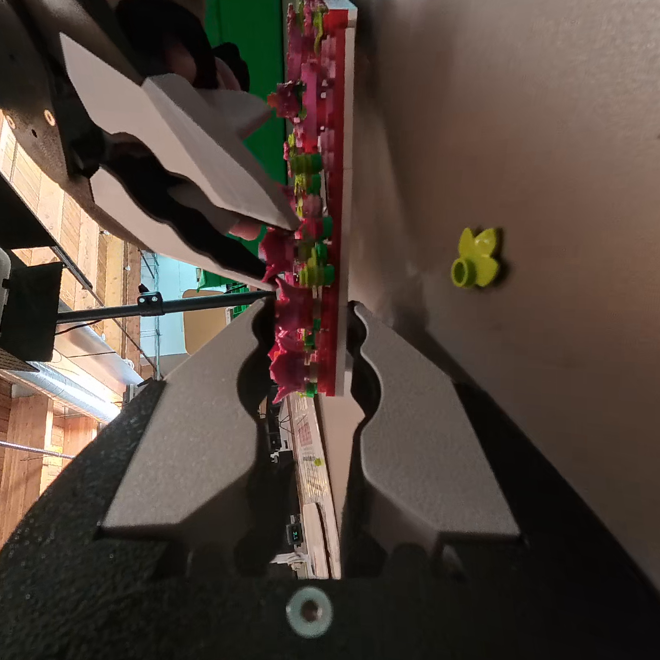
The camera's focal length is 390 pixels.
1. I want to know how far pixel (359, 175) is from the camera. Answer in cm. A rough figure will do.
17 centimeters
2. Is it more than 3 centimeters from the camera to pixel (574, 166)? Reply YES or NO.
YES
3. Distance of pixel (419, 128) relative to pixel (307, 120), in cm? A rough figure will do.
5 centimeters
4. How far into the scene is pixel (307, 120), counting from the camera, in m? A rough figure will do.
0.14 meters
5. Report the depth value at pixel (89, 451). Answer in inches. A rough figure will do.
3 inches
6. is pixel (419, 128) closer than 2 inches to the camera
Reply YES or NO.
NO
